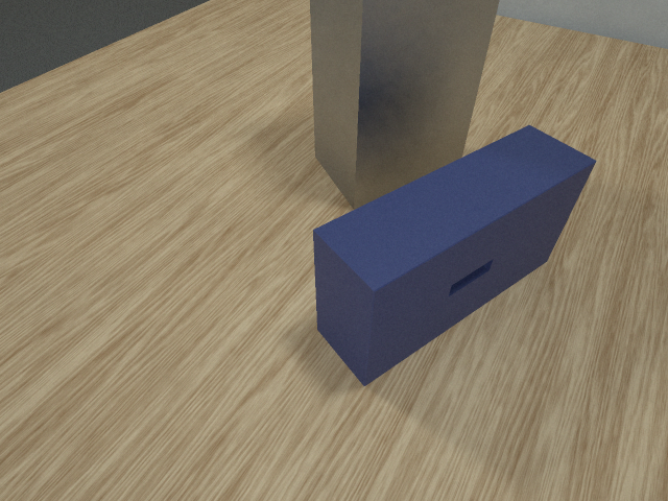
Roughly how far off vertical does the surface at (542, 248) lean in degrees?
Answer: About 0 deg.
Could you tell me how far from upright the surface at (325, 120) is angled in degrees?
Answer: About 0 deg.
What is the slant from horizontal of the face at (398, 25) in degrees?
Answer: About 90 deg.
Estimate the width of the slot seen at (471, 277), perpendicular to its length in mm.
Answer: About 10 mm.
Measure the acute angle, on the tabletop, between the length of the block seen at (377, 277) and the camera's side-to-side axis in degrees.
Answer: About 36 deg.
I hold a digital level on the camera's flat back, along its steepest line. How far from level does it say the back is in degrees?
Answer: About 44 deg.
